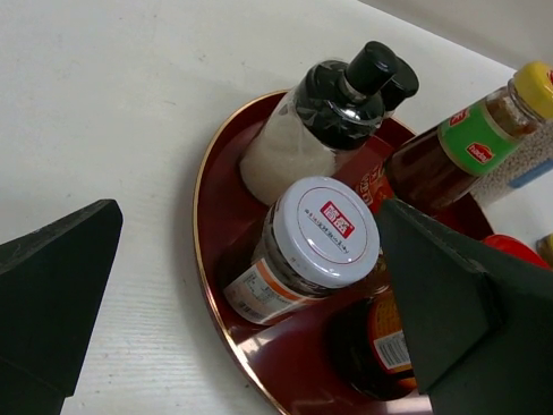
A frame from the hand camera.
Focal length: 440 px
Prompt: I need the width of the white-lidded jar.
a. 56 mm
b. 30 mm
c. 16 mm
Response: a

Prompt: How far does the white-lidded jar extend at its longest?
a. 86 mm
b. 47 mm
c. 25 mm
Response: a

Prompt: Checking: how far is the white-lidded jar from my camera right now?
a. 141 mm
b. 230 mm
c. 87 mm
Response: b

